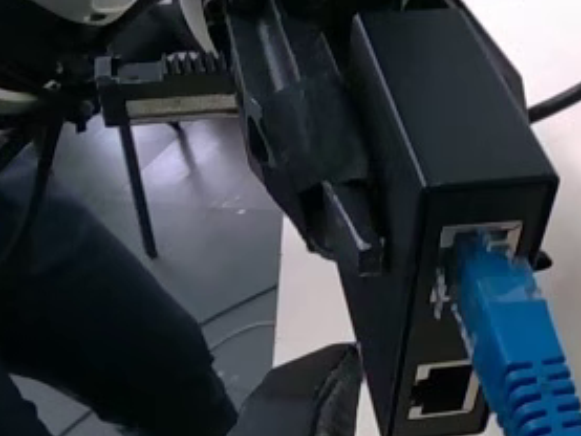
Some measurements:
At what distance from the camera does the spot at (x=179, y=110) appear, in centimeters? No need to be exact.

~19 centimeters

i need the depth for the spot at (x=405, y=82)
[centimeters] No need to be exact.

~12 centimeters

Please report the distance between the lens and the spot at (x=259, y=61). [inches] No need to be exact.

~6 inches

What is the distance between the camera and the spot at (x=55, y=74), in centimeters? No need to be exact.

~28 centimeters

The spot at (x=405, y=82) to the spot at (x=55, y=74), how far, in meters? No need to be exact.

~0.19 meters

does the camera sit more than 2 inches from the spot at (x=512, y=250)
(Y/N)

Y

